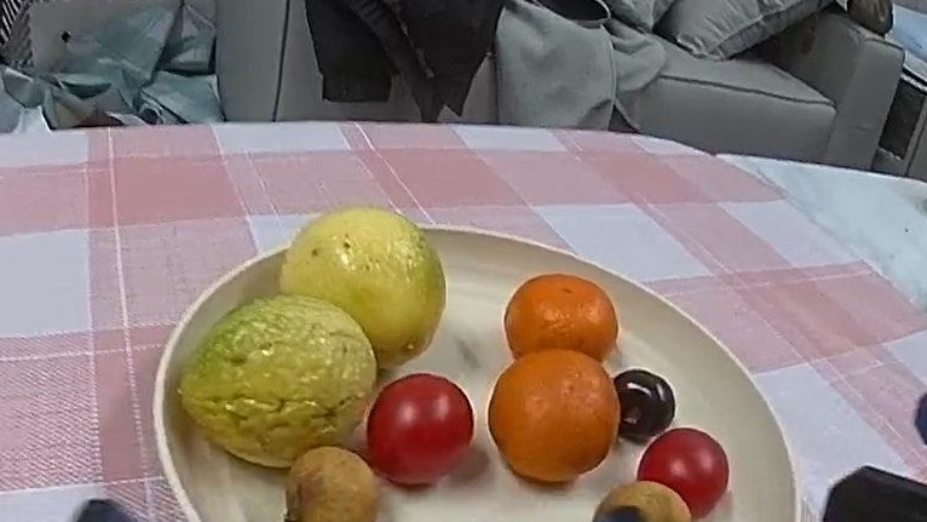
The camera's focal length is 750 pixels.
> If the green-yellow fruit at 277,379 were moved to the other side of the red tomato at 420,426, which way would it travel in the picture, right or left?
right
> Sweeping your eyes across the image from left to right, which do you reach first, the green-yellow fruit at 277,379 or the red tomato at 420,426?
the green-yellow fruit
